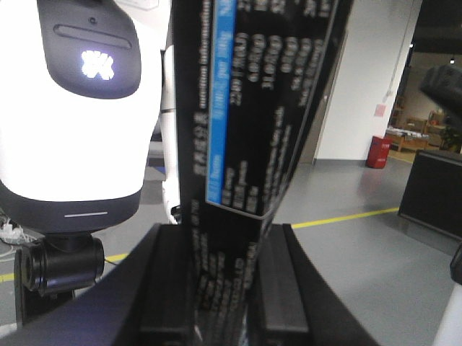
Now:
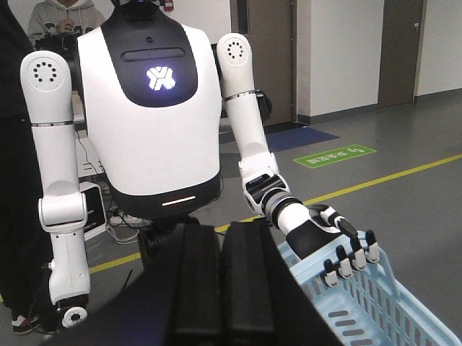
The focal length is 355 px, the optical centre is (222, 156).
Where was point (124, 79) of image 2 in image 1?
[52, 55]
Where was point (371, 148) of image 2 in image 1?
hidden
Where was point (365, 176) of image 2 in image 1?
hidden
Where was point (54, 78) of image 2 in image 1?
out of view
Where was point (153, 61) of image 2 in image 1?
[92, 44]
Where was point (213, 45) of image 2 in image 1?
[161, 51]
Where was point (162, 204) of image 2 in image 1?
[65, 215]
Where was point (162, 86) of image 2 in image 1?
[98, 74]
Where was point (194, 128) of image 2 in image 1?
[124, 132]
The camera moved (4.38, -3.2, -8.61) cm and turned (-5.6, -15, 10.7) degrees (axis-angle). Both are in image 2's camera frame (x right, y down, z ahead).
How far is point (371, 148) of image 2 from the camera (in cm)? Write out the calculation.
In image 1: hidden, so can't triangulate
Estimated depth ≈ 353.0 cm
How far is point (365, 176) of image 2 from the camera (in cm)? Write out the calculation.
In image 1: hidden, so can't triangulate
Estimated depth ≈ 289.1 cm
